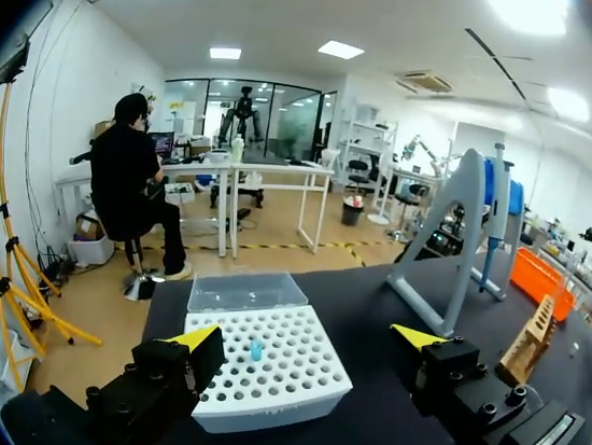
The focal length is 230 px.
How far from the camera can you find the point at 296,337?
7.38 inches

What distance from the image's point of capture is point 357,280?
39.7 centimetres

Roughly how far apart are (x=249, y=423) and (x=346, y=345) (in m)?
0.165

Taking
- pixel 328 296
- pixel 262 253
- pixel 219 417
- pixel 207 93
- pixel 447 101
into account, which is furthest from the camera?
pixel 207 93

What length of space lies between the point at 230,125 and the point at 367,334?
10.350 ft

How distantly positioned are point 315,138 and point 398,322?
5989 mm

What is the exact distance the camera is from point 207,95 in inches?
181.68

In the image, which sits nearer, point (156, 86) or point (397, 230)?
point (397, 230)

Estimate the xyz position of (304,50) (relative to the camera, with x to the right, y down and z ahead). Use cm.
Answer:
(10.8, -307.3, 320.3)

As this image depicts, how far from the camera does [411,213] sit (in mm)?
3544

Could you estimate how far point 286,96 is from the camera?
5183 millimetres

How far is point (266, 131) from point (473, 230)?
18.827 feet

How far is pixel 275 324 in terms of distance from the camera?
19.9 cm

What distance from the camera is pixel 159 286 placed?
309 mm

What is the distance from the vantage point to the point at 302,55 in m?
3.482

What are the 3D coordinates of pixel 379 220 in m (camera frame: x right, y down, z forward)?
(1.181, -0.044, 3.102)

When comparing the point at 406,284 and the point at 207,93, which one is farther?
the point at 207,93
